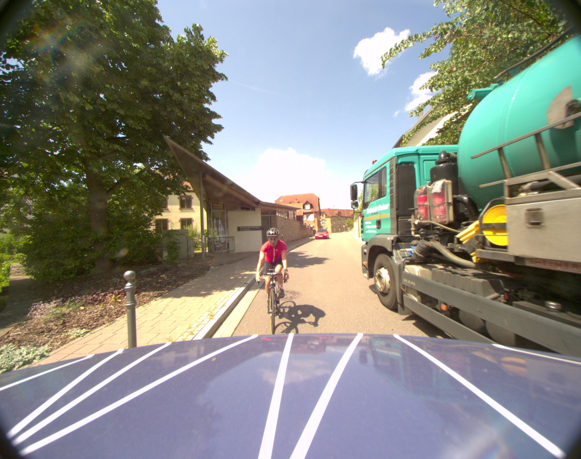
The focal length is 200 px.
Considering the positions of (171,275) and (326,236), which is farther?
(326,236)

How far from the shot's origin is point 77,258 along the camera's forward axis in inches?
286

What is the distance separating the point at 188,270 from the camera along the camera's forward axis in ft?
26.1

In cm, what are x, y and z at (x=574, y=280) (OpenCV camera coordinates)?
(186, 32, 135)

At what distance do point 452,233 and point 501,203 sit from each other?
20.8 inches

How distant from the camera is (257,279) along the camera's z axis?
10.1 feet

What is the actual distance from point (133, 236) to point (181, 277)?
124 inches

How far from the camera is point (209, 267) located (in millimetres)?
8648

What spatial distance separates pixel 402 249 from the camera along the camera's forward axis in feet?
10.4

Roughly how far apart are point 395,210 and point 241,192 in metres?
9.23

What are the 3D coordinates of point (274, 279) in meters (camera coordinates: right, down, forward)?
(-0.29, 0.79, 3.36)

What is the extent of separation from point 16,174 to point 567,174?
15.0 metres

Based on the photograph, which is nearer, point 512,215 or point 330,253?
point 512,215

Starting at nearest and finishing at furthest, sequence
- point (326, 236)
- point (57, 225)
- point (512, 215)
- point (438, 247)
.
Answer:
1. point (512, 215)
2. point (438, 247)
3. point (57, 225)
4. point (326, 236)

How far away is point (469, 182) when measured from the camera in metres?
2.53

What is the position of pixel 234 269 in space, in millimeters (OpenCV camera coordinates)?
(-2368, 1544, 8489)

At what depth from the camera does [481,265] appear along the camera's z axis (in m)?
2.24

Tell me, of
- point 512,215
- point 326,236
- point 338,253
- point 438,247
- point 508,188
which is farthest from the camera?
point 326,236

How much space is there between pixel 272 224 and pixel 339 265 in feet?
33.0

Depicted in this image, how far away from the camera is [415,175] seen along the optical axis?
3007 mm

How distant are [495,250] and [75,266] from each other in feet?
36.8

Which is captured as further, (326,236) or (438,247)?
(326,236)

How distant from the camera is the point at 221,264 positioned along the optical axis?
9.56m
